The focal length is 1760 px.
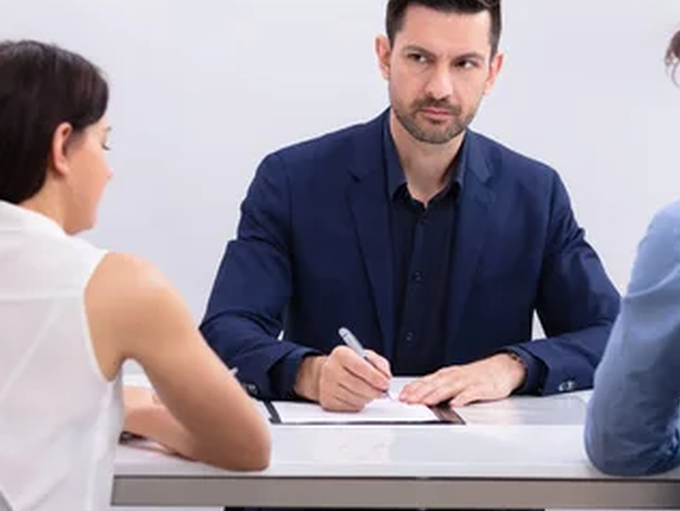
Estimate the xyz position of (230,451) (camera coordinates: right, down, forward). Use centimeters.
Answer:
(-14, 25, 229)

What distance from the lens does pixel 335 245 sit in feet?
10.7

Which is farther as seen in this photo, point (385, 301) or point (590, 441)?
point (385, 301)

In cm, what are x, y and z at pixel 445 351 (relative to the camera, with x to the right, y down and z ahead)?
(20, 18, 326)

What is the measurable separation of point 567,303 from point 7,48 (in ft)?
4.52

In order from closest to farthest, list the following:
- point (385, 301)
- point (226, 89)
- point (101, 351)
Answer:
point (101, 351)
point (385, 301)
point (226, 89)

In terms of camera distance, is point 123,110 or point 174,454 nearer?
point 174,454

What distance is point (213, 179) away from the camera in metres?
4.23

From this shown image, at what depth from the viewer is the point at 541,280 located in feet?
11.0

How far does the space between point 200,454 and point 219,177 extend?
1.96m

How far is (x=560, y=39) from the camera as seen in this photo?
4.23m

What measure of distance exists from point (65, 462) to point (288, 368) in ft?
2.50

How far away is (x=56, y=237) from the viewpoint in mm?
2211

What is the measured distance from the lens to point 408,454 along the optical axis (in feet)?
7.89

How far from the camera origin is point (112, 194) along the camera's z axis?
14.0 ft

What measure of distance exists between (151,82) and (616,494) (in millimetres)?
2171

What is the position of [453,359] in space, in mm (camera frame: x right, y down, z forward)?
(211, 193, 3266)

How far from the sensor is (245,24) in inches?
166

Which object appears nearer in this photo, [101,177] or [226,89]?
[101,177]

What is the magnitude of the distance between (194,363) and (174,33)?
6.91 feet

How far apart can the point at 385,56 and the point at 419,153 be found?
21 cm

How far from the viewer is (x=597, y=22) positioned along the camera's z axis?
4.23m

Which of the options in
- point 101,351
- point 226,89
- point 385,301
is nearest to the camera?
point 101,351
